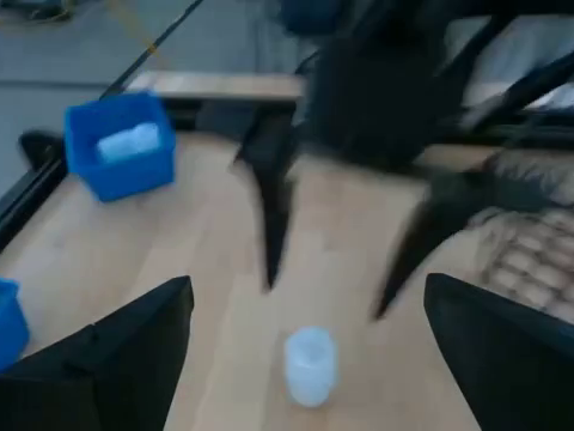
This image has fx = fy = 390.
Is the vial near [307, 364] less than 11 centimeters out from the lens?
No
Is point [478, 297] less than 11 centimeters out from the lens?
Yes
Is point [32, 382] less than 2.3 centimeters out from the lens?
No
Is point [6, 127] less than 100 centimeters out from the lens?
No
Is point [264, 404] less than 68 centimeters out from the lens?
Yes
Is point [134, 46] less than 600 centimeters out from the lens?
Yes
